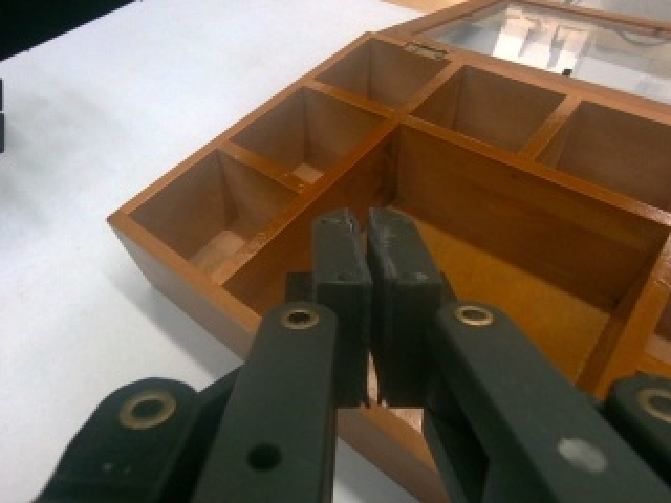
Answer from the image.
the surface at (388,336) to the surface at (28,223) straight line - 0.273 m
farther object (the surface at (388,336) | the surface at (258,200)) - the surface at (258,200)
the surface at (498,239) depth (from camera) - 0.227 m
